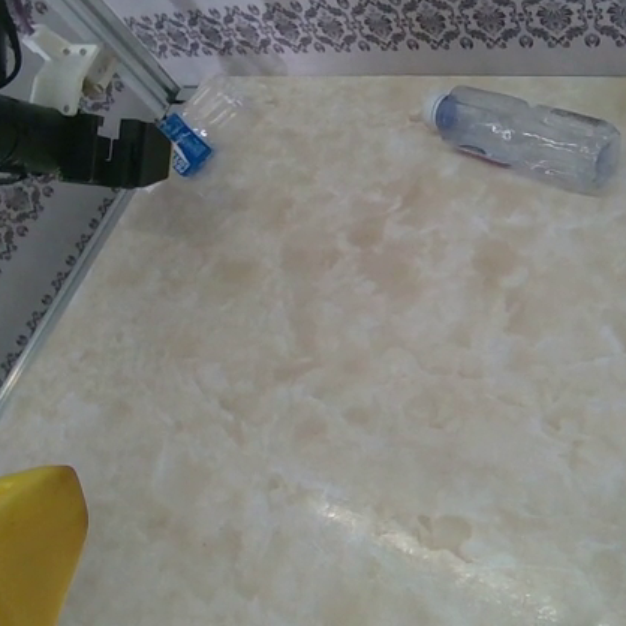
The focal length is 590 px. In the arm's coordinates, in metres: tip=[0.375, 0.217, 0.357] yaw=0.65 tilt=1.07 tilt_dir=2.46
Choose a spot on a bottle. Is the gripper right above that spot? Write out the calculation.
Bottle: pixel (565, 147)
Where the gripper would land: (590, 603)
Gap right in the picture ≈ 0.047 m, after correcting for the viewing angle (in raw pixels, the point is left of the landing spot)
Gap up in the picture ≈ 0.321 m
Picture right, in the arm's axes = (cos(yaw), sin(yaw)) = (cos(0.65), sin(0.65)) = (0.796, 0.605)
Picture up, in the arm's axes = (-sin(yaw), cos(yaw)) = (-0.605, 0.796)
Move = gap right * picture right + gap up * picture up = 0.047 * (0.796, 0.605) + 0.321 * (-0.605, 0.796) = (-0.157, 0.284) m
Target = tip + move = (0.375, 0.217) + (-0.157, 0.284) = (0.218, 0.501) m
Distance to move = sqrt((-0.157)^2 + 0.284^2) = 0.325 m
Lined up (within 0.02 m)? 0.325 >= 0.02, so no
